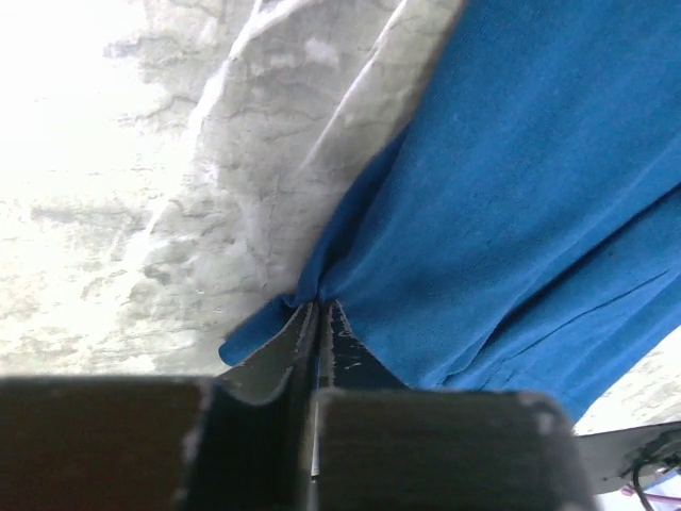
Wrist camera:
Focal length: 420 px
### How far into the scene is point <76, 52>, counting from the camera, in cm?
~8.7 cm

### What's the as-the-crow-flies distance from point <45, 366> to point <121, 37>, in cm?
~10.8 cm

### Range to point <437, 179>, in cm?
~12.5 cm

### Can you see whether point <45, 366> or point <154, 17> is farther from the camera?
point <45, 366>

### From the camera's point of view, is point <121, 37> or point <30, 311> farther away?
point <30, 311>

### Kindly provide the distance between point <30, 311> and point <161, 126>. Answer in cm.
~7.1 cm

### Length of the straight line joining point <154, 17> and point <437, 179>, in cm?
~8.3 cm

